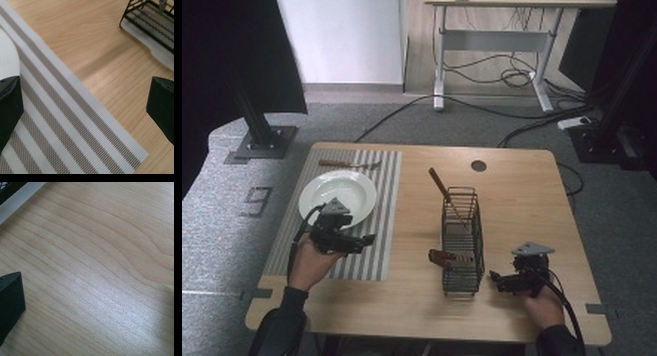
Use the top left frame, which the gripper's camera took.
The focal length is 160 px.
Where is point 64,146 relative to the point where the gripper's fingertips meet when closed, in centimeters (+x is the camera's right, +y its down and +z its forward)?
(-2.7, 5.9, 6.1)

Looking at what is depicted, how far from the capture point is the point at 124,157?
0.591 feet

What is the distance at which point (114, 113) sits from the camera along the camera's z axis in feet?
0.674

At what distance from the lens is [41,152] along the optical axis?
0.167 meters

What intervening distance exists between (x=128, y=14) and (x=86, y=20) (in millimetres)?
78

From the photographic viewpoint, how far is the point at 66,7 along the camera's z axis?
0.969ft

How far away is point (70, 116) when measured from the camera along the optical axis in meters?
0.193

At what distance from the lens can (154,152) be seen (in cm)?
18.9

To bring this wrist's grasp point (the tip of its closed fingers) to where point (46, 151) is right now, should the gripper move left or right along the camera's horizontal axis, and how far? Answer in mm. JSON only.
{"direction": "left", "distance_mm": 46}

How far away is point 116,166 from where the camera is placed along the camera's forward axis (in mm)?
174

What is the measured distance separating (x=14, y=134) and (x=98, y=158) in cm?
9.7

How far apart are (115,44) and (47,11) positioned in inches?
5.37

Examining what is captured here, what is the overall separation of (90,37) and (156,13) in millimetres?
139

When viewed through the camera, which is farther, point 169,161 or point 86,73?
point 86,73

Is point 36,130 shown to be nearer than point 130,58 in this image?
Yes

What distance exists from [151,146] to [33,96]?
0.509 ft

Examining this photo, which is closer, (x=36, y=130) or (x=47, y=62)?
(x=36, y=130)

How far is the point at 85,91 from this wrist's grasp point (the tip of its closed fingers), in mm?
100

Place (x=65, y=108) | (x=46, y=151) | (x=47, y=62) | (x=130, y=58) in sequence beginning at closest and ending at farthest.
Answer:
(x=46, y=151) < (x=65, y=108) < (x=47, y=62) < (x=130, y=58)

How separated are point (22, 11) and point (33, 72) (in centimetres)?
13.1

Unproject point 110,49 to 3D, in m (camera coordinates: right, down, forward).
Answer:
(0.038, -0.061, 0.260)

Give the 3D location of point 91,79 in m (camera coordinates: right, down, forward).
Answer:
(0.006, -0.010, 0.224)

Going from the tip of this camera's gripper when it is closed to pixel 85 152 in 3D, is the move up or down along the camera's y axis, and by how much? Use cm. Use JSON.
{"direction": "down", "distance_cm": 6.5}

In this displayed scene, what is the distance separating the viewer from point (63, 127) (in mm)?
184

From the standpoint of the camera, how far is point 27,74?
0.690 feet

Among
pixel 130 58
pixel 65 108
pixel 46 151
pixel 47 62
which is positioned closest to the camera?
pixel 46 151

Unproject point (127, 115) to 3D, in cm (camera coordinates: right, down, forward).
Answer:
(5.2, 3.7, 20.7)
